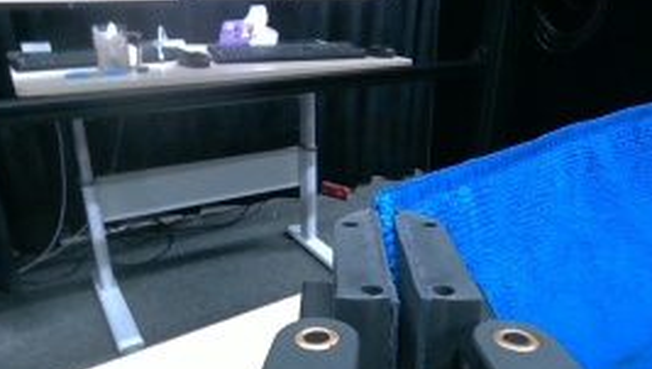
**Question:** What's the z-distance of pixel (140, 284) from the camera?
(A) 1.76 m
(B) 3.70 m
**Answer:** A

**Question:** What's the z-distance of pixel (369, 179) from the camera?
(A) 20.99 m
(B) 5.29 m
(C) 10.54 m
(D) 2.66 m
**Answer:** D

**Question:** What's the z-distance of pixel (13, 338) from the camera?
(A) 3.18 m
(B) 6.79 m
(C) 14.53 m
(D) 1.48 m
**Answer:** D

